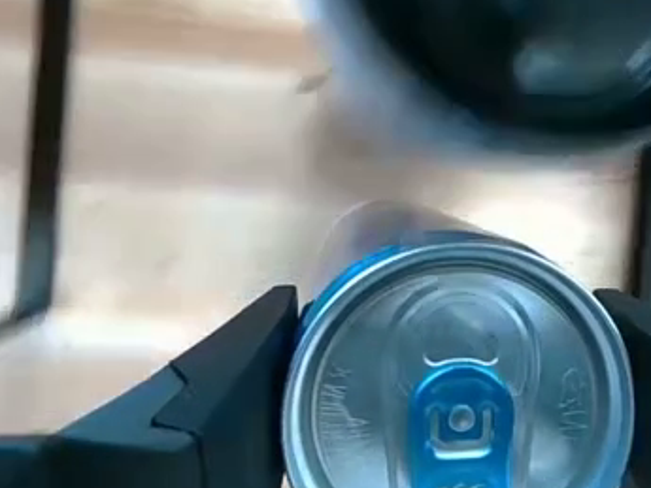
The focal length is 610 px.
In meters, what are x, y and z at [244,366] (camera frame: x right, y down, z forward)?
(-0.009, 0.015, 0.076)

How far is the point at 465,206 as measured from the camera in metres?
0.219

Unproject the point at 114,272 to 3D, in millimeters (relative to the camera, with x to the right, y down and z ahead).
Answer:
(-72, 9, 224)

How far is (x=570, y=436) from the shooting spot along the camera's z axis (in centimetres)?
8.5

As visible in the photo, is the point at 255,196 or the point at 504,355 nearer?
the point at 504,355

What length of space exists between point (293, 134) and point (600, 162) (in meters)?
0.114

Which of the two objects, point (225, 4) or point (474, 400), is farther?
point (225, 4)

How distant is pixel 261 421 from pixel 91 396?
0.172m

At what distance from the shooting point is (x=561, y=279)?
0.274 feet

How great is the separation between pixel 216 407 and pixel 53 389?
187 mm

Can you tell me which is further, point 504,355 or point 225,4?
point 225,4

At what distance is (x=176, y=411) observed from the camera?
2.61 inches

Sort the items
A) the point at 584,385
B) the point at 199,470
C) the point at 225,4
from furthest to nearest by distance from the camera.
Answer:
the point at 225,4, the point at 584,385, the point at 199,470

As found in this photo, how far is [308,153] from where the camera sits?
0.715 feet

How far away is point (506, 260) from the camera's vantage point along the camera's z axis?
8.4cm

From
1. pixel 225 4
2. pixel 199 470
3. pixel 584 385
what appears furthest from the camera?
pixel 225 4

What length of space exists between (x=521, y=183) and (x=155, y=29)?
14.0cm

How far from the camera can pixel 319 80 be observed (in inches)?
8.45

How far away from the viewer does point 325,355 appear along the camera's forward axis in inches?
3.36

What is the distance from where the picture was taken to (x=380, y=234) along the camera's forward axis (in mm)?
220

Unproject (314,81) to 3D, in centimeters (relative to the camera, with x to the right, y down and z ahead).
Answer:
(-0.3, -5.7, 21.5)

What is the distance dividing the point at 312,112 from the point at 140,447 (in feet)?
0.562

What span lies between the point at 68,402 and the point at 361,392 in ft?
0.578
